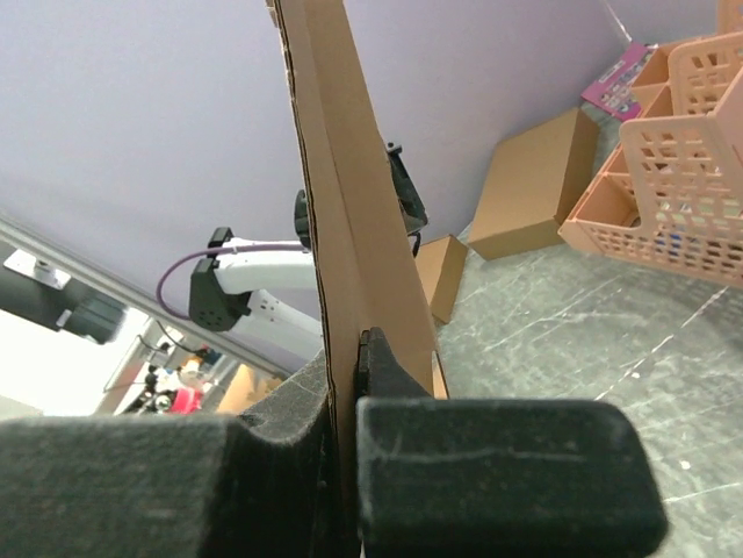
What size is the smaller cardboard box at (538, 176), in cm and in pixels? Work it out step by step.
True size ≈ 27.5 cm
Edges: (513, 253), (559, 115)
Size in pixels = √((559 - 513)² + (253 - 115)²) = 145 px
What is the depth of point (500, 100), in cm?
91.6
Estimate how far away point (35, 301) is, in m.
0.948
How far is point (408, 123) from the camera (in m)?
0.900
